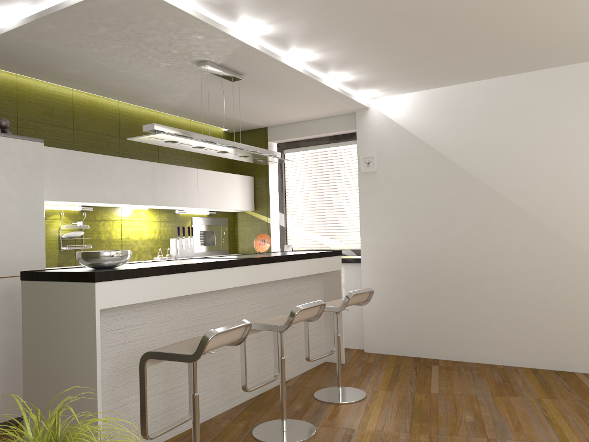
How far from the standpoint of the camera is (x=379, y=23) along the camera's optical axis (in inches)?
140

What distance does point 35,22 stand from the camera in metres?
3.17

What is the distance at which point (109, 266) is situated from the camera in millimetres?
3010

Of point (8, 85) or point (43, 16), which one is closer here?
point (43, 16)

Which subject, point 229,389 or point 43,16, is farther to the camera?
point 229,389

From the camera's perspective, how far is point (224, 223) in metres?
6.43

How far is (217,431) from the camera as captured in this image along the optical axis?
11.2 feet

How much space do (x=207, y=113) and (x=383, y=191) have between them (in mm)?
2093

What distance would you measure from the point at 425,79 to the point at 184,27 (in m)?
2.52

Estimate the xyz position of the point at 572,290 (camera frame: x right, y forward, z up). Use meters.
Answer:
(2.49, 4.56, -0.63)

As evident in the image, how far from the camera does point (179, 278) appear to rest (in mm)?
3167

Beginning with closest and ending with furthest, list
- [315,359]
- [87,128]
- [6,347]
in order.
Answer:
[6,347], [315,359], [87,128]

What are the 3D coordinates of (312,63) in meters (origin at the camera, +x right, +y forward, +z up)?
(0.15, 4.34, 1.34)

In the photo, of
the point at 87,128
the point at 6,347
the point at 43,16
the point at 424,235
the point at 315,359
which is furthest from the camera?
the point at 424,235

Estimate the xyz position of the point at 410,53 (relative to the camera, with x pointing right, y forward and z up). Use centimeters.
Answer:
(95, 418, 137)

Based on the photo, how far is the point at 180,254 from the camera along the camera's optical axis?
5.54 metres

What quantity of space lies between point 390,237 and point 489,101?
1670mm

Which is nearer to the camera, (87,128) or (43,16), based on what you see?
(43,16)

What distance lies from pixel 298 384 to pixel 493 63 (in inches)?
130

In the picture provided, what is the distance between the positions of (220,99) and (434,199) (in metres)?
2.38

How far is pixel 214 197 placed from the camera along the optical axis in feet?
19.0

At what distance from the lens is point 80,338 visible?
2689 mm

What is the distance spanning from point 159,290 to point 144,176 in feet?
7.11
